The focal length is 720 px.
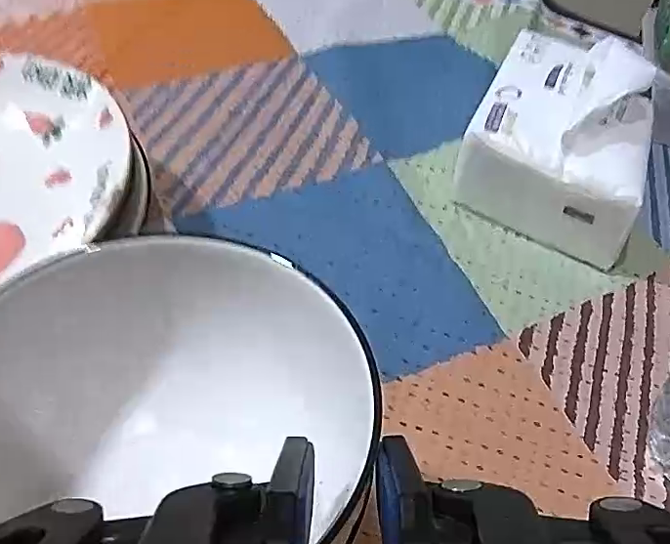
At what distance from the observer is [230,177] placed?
0.373m

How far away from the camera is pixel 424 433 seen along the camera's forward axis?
0.281 meters

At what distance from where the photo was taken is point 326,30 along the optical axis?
494mm

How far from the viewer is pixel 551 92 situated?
1.188 ft

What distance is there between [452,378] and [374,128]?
0.173 metres

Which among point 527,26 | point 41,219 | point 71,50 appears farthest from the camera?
point 527,26

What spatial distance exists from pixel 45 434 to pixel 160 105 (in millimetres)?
278

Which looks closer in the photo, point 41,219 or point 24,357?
point 24,357

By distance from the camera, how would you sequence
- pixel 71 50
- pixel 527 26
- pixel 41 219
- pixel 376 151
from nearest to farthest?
pixel 41 219 < pixel 376 151 < pixel 71 50 < pixel 527 26

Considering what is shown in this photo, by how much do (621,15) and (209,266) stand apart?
1242mm

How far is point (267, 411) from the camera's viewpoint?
0.171 m

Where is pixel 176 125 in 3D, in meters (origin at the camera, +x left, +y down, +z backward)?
(0.089, -0.083, -0.399)

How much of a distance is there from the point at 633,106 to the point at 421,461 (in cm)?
22.9

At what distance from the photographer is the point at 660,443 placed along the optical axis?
0.919 feet

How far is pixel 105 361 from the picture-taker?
0.601 ft

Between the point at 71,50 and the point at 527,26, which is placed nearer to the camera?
the point at 71,50

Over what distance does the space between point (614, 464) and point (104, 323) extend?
0.690 ft

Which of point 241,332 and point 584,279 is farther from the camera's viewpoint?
point 584,279

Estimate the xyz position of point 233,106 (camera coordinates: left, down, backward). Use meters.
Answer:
(0.059, -0.097, -0.418)

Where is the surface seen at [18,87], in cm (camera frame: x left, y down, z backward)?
(16.5, -9.7, -34.6)

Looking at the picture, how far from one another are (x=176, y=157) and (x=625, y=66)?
241mm

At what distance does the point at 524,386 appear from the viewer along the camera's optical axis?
0.304m

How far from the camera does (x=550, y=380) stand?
30.7 cm
